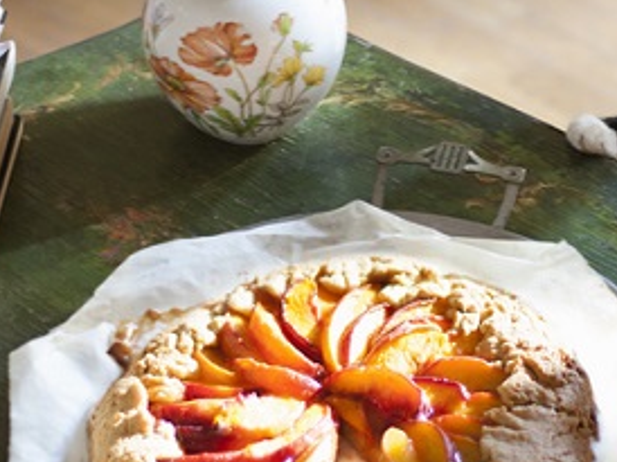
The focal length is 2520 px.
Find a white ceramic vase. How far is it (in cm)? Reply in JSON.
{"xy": [246, 46], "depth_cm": 150.3}
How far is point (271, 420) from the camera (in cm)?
137.0
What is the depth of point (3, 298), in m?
1.470
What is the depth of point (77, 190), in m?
1.553
